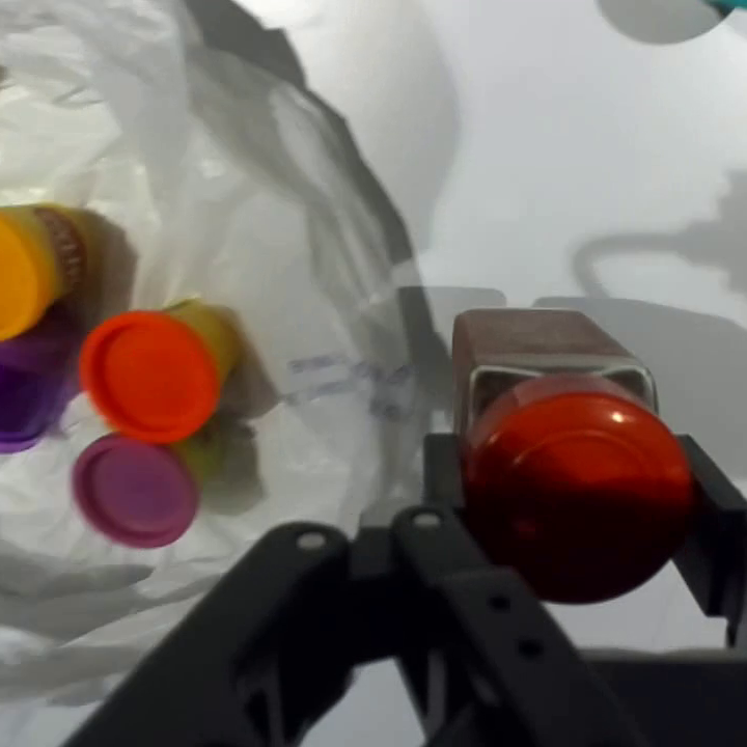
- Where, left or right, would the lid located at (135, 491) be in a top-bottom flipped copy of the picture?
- left
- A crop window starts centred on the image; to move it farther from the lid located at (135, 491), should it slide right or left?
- right
